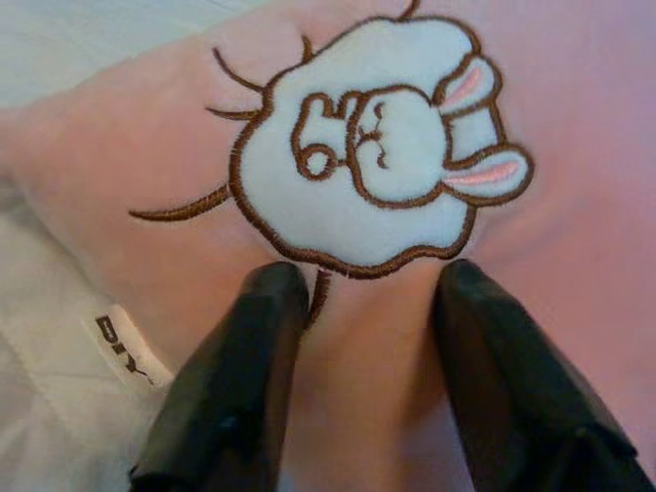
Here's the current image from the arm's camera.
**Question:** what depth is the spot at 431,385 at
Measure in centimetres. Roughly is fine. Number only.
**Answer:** 9

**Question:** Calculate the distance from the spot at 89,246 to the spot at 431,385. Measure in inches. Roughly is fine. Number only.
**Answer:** 4

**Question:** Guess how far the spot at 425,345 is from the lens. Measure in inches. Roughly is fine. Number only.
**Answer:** 4

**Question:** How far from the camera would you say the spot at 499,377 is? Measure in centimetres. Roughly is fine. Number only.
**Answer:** 6

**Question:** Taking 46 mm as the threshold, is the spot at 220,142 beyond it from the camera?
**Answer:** yep

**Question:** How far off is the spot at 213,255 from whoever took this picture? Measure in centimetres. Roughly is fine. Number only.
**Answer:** 11

